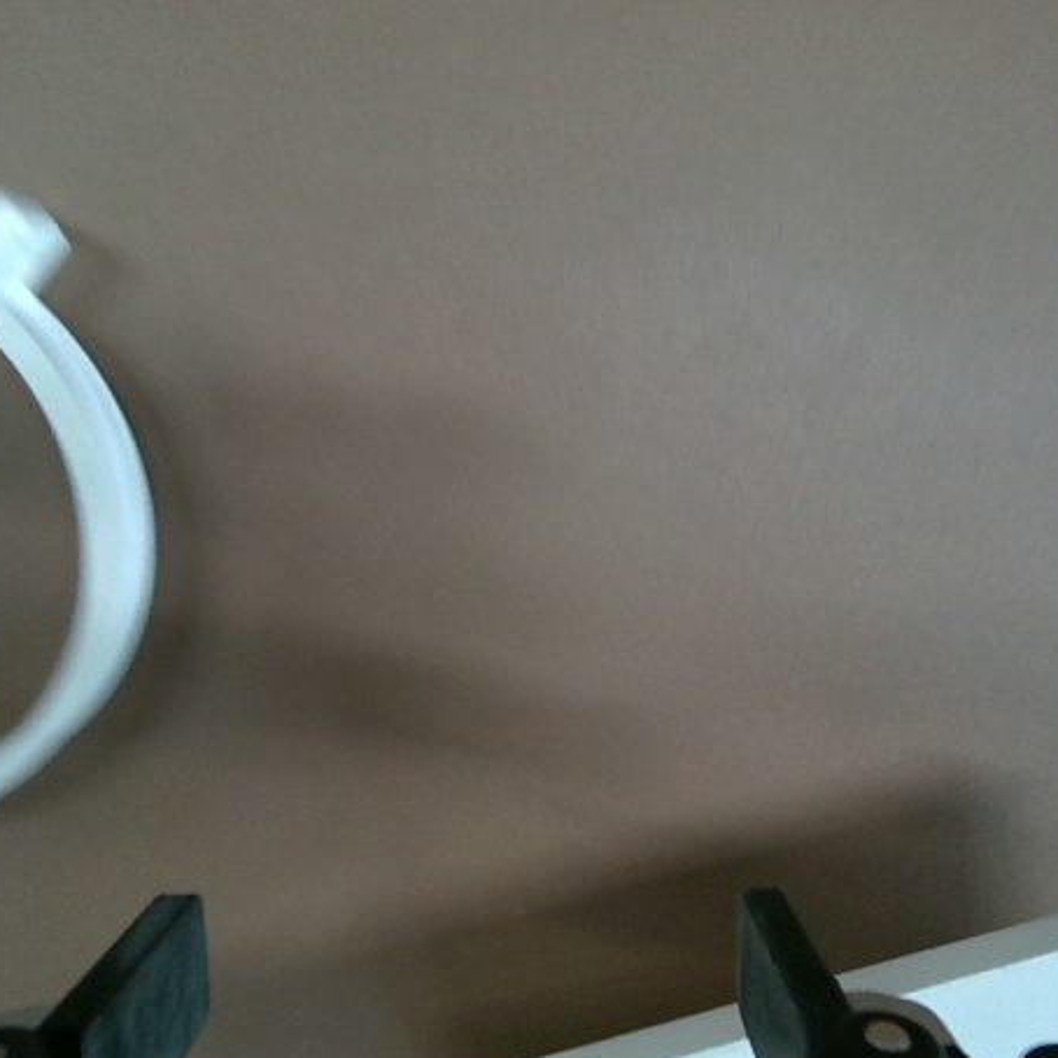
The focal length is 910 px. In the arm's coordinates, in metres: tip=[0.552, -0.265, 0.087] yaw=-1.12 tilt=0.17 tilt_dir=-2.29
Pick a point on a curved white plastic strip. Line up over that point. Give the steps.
Curved white plastic strip: pixel (5, 245)
Where the gripper would land: (475, 709)
Gap right in the image ≈ -0.104 m
Gap up in the image ≈ 0.125 m
Image right, in the arm's axes = (cos(yaw), sin(yaw)) = (cos(-1.12), sin(-1.12)) = (0.436, -0.900)
Image up, in the arm's axes = (-sin(yaw), cos(yaw)) = (0.900, 0.436)
Move = gap right × image right + gap up × image up = -0.104 × (0.436, -0.900) + 0.125 × (0.900, 0.436) = (0.067, 0.148) m
Goal = tip + move = (0.552, -0.265) + (0.067, 0.148) = (0.619, -0.117) m
Distance to move = √(0.067² + 0.148²) = 0.162 m
Already lined up (within 0.02 m)? 0.162 ≥ 0.02, so no
